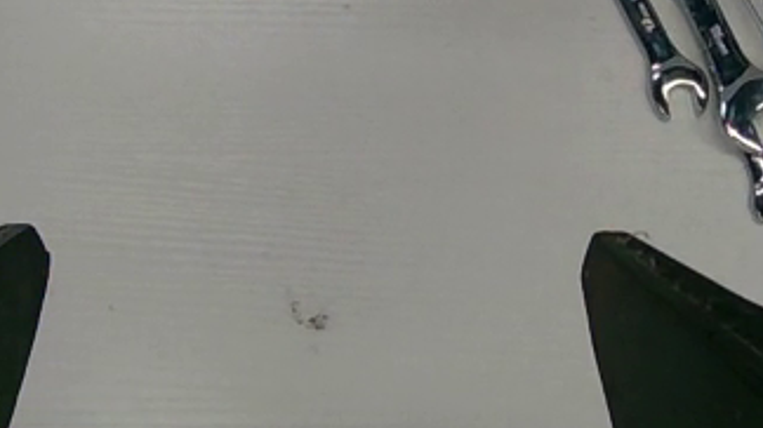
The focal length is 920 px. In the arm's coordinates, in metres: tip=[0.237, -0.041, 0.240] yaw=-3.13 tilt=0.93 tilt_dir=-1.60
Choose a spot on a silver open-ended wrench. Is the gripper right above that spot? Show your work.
Silver open-ended wrench: at (672, 71)
Spot straight below the gripper: (302, 209)
Offset right in the image ~ 0.151 m
Offset up in the image ~ 0.057 m
Image right, in the arm's axes = (cos(yaw), sin(yaw)) = (cos(-3.13), sin(-3.13)) = (-1.000, -0.012)
Image up, in the arm's axes = (-sin(yaw), cos(yaw)) = (0.012, -1.000)
Move = offset right * image right + offset up * image up = 0.151 * (-1.000, -0.012) + 0.057 * (0.012, -1.000) = (-0.150, -0.059) m
Target = tip + move = (0.237, -0.041) + (-0.150, -0.059) = (0.087, -0.100) m
Length of the move = sqrt((-0.150)**2 + (-0.059)**2) = 0.161 m
Lined up (within 0.02 m)? 0.161 >= 0.02, so no
